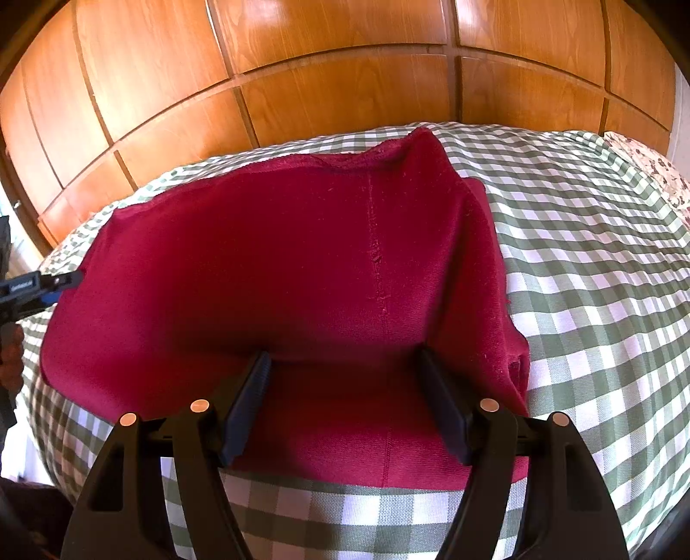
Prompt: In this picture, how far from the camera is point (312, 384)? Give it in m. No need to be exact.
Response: approx. 0.11 m

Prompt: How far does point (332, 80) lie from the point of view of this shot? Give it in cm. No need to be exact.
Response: approx. 35 cm

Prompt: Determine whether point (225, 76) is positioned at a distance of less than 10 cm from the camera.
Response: no

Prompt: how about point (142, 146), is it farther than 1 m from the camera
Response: no

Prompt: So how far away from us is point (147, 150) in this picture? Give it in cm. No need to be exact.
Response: approx. 44 cm

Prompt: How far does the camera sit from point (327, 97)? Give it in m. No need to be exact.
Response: approx. 0.38 m

